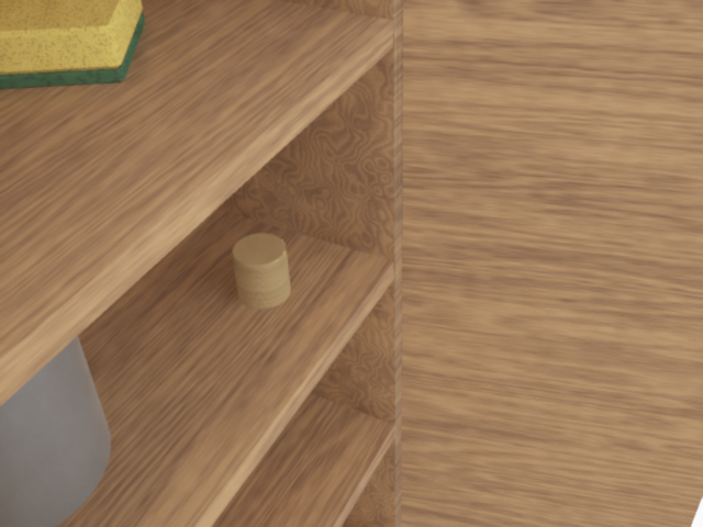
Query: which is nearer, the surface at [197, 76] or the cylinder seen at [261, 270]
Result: the surface at [197, 76]
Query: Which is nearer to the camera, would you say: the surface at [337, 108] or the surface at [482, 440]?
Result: the surface at [337, 108]
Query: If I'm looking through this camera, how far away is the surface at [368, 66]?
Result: approximately 37.3 cm
